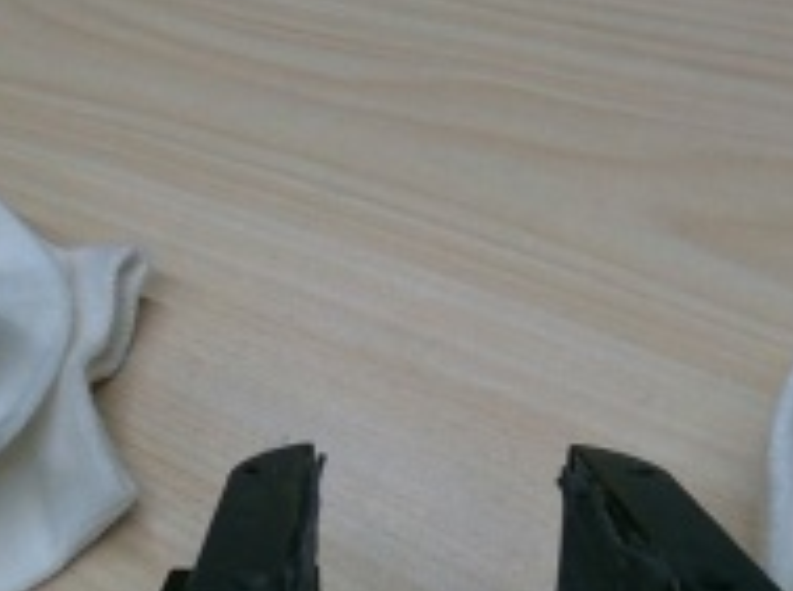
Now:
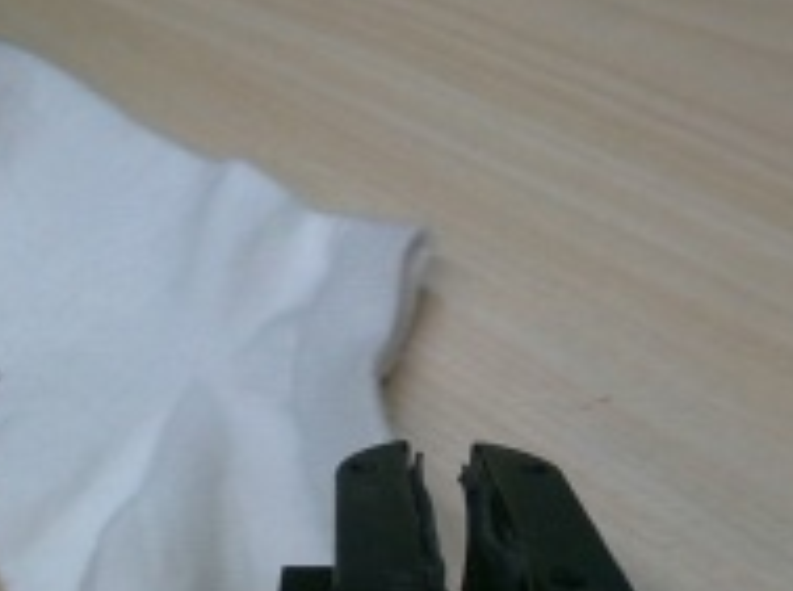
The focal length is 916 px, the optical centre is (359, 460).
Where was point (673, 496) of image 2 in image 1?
[339, 517]
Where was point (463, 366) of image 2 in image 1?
[163, 428]
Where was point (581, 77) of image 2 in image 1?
[274, 163]
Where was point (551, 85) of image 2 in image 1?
[249, 173]
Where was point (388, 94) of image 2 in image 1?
[107, 196]
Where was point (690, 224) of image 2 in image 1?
[361, 279]
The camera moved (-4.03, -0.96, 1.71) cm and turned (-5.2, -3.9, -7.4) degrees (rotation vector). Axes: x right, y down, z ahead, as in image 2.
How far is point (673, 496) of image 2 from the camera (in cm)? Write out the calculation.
In image 1: (339, 517)
Lens distortion: small
Without the rotation = (339, 517) rotated by (5.2, 3.9, 7.4) degrees = (399, 435)
Disparity in x = 399 - 673 = -274 px
Pixels from centre = 399 - 359 = 40 px
Depth = (focal length * move right - pixels from centre * move ahead) / disparity = (916 * (-4.03) - 40 * 1.71) / (-274) = (-3691.48 - 68.4) / (-274) = -3759.88 / (-274) = 13.7 cm
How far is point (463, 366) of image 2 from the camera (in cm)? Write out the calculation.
In image 1: (163, 428)
Lens distortion: small
Without the rotation = (163, 428) rotated by (5.2, 3.9, 7.4) degrees = (237, 324)
Disparity in x = 237 - 463 = -226 px
Pixels from centre = 237 - 359 = -122 px
Depth = (focal length * move right - pixels from centre * move ahead) / disparity = (916 * (-4.03) - (-122) * 1.71) / (-226) = (-3691.48 - (-208.62)) / (-226) = -3482.86 / (-226) = 15.4 cm
